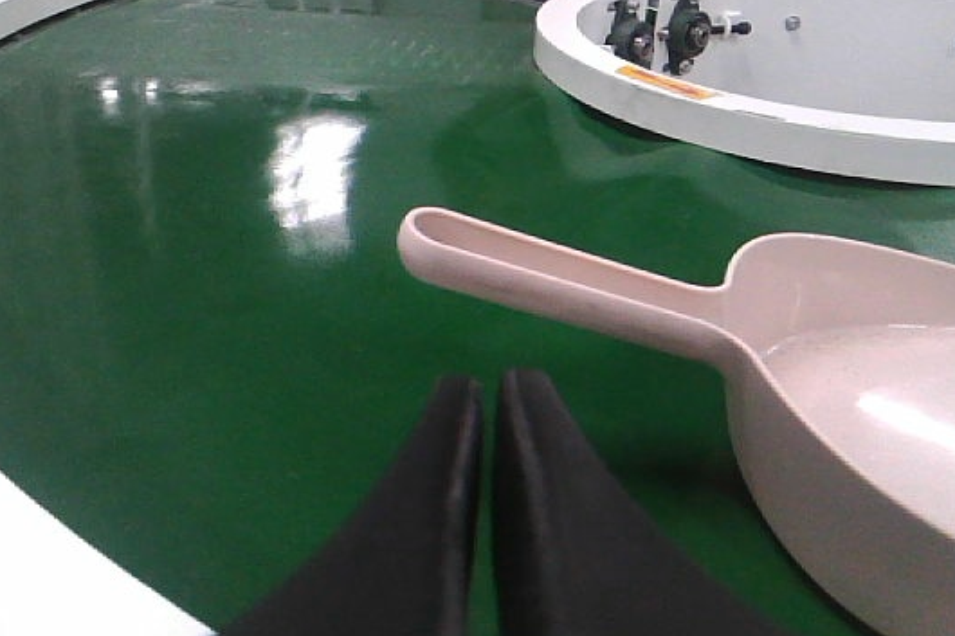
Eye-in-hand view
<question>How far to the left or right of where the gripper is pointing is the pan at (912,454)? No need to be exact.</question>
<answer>17 centimeters right</answer>
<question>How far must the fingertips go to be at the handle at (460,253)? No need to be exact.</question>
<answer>18 centimeters</answer>
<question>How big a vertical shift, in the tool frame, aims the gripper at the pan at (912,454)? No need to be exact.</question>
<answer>15 centimeters down</answer>
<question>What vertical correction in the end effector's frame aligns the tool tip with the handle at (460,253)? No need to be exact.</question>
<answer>5 centimeters down</answer>
